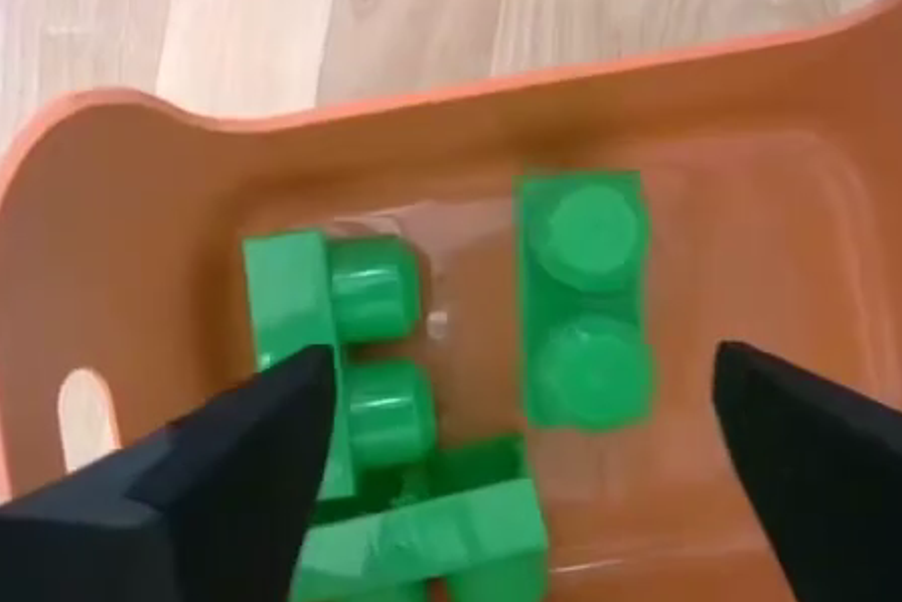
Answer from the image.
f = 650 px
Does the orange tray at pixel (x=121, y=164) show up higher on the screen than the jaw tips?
yes
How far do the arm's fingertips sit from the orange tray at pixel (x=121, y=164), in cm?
8.5 cm
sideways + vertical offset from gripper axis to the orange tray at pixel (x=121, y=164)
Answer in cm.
7.5 cm left, then 3.3 cm up
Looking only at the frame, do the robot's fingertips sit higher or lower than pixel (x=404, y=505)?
higher
